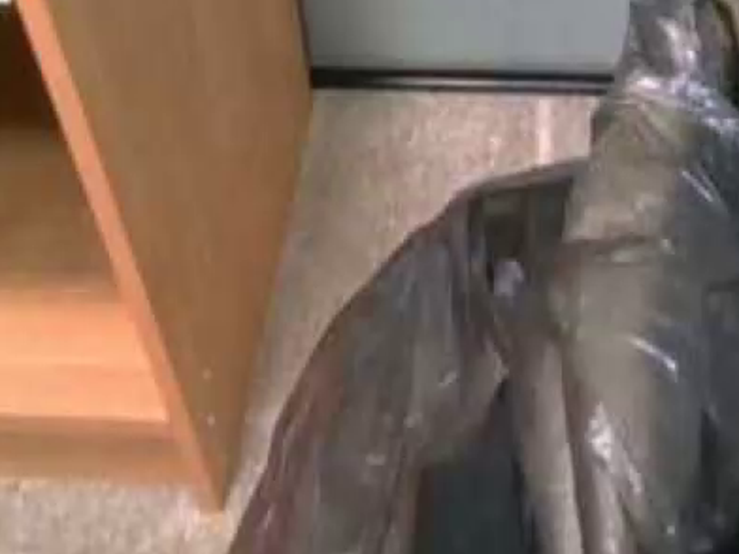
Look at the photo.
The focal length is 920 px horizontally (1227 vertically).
I want to know how far point (525, 91) is from the camera. Measure in metres.
0.755 metres

camera to point (142, 23) longer than camera to point (114, 372)?
no

Which has the larger distance to the camera, point (217, 477) or point (361, 183)?
point (361, 183)

How far away does point (161, 374) sit from the point where this was shot, in metres?
0.519 metres

